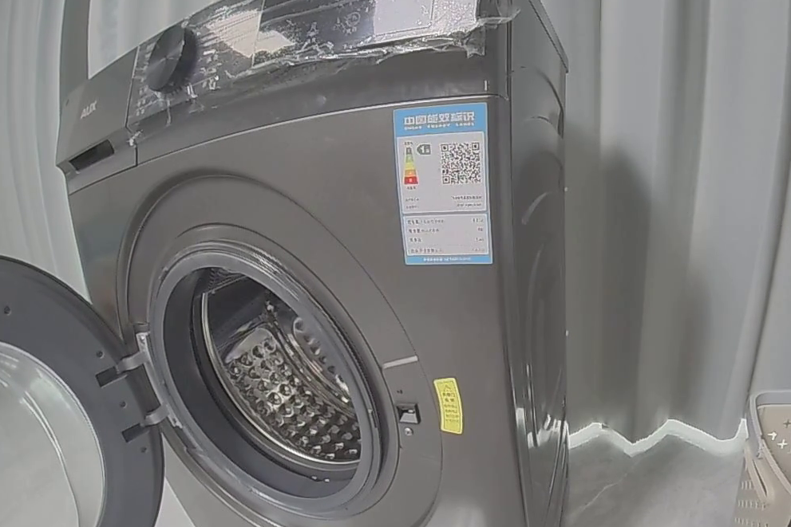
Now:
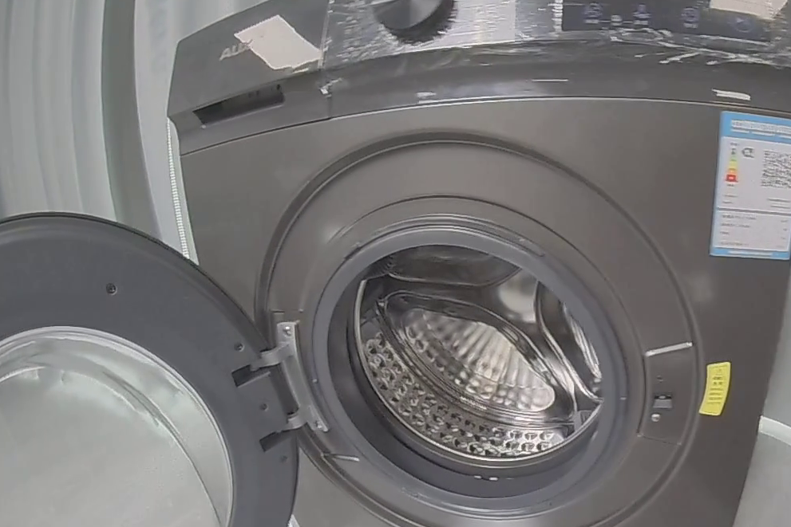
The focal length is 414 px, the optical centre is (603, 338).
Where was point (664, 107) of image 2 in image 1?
[341, 119]
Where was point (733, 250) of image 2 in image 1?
[428, 257]
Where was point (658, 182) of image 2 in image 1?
[346, 194]
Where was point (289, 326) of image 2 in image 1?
[143, 336]
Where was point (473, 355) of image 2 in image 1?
hidden
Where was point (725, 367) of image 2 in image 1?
[451, 383]
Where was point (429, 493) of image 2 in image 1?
[263, 491]
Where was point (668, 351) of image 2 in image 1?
[400, 364]
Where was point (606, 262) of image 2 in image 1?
[329, 276]
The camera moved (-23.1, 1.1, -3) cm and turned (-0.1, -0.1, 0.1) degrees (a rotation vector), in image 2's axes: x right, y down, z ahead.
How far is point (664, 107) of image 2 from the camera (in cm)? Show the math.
Match in image 1: (341, 119)
Lens distortion: too large to triangulate
Depth ≈ 27.5 cm
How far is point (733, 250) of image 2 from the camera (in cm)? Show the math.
Match in image 1: (428, 257)
Lens distortion: too large to triangulate
Depth ≈ 31.8 cm
